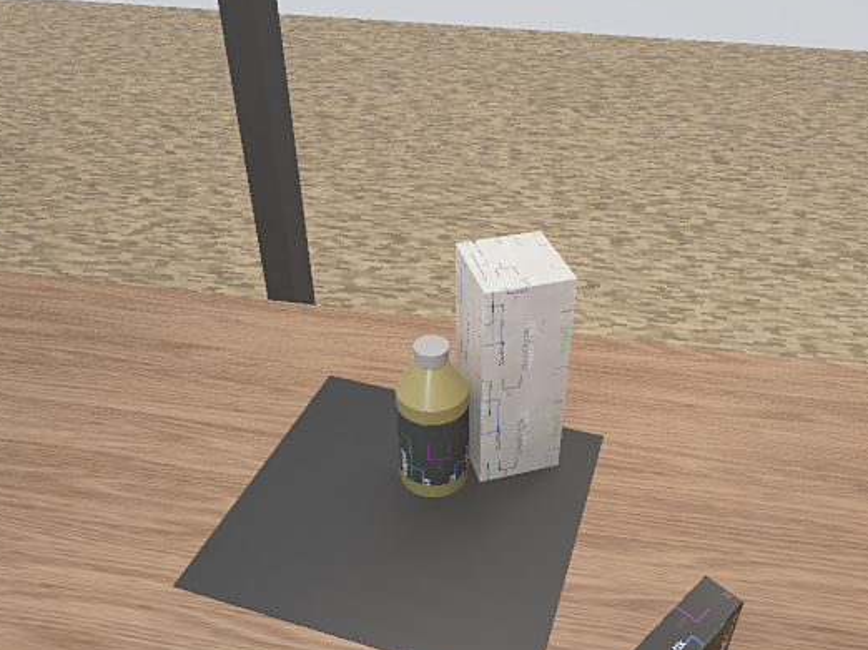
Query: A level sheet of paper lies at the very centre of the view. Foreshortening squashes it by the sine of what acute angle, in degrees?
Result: ~36°
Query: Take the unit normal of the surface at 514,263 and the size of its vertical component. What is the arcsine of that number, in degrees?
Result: ~90°
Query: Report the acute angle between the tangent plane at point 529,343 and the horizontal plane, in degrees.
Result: ~90°
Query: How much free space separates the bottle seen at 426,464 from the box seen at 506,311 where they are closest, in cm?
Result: ~0.5 cm
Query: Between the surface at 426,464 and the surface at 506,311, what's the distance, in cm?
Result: ~16.4 cm
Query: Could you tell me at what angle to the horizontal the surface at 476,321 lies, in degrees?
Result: ~90°
